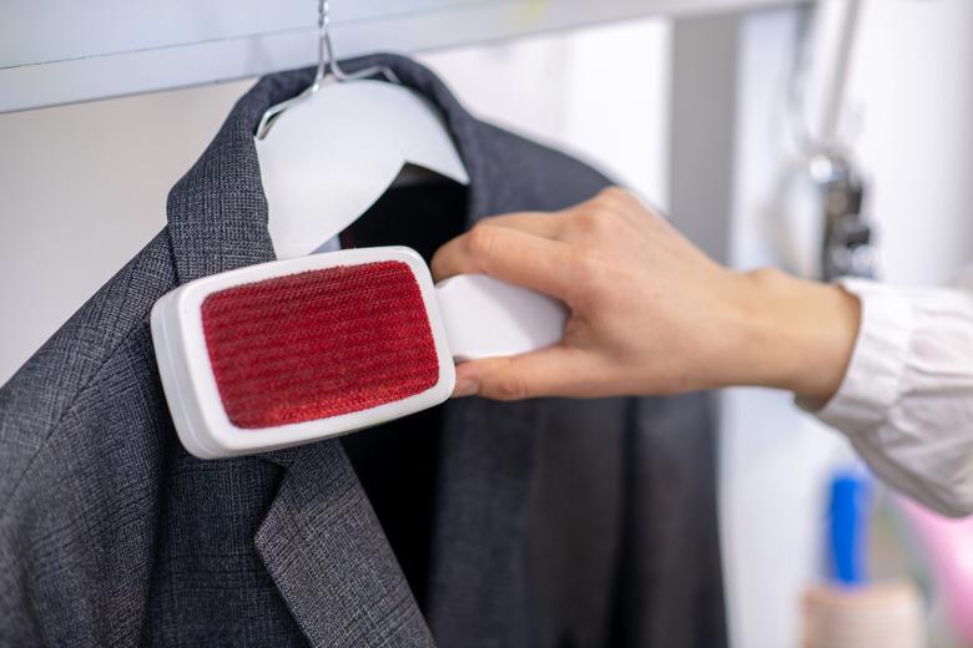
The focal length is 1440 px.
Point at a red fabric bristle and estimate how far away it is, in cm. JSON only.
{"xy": [319, 343], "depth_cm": 57.1}
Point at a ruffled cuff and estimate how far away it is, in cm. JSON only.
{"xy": [872, 359], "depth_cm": 76.5}
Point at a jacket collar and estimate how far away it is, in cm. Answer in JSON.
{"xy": [237, 188], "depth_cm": 60.4}
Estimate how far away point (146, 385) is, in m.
0.587
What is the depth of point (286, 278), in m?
0.568
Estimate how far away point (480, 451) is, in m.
0.752
